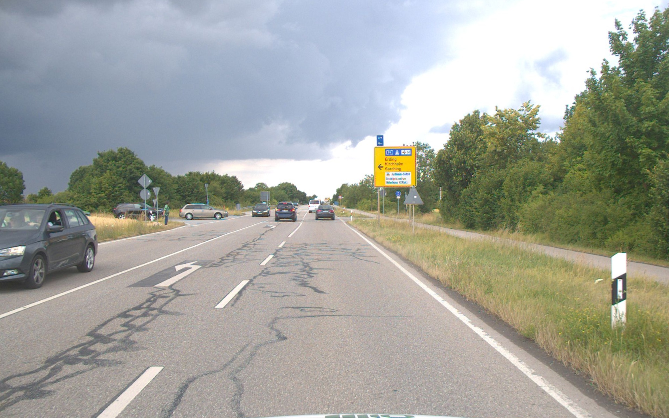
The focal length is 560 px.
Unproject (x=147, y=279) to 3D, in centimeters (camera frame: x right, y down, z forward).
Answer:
(-381, 139, 1112)

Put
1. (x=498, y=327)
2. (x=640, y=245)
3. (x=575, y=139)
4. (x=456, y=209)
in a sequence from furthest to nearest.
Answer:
(x=456, y=209) → (x=575, y=139) → (x=640, y=245) → (x=498, y=327)

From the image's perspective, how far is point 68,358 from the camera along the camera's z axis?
553 centimetres

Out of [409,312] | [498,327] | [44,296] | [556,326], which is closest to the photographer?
[556,326]

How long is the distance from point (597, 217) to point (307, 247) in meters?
10.5

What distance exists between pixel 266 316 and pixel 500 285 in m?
3.64

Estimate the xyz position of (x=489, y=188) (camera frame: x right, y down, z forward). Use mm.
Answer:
(8874, -936, 33503)

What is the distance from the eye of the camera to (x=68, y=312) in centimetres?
780

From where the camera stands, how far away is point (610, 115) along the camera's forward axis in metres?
20.0

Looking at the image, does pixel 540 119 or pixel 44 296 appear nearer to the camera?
pixel 44 296

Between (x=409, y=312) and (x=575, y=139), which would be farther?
(x=575, y=139)

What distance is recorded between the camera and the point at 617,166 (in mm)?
20756

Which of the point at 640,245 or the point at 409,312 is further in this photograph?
the point at 640,245

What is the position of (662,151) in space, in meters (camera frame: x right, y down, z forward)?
(10.88, -1.74, 18.99)

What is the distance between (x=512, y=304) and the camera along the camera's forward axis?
749 cm

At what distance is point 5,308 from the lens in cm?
819

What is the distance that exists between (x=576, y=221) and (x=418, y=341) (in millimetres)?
18423

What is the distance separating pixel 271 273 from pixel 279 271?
26 cm

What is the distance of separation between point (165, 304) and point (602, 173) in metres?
18.9

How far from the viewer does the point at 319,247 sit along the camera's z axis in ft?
64.8

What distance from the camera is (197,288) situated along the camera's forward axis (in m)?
9.95

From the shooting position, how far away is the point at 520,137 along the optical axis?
35477mm

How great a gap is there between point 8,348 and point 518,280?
751 cm
